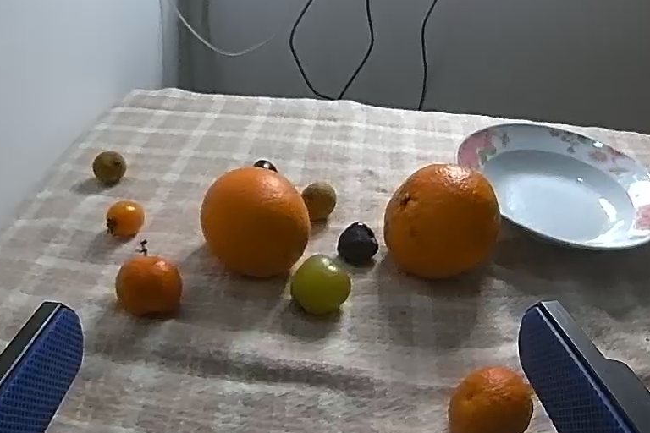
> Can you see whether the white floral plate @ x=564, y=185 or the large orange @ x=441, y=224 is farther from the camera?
the white floral plate
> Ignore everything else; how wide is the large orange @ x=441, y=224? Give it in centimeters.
7.0 cm
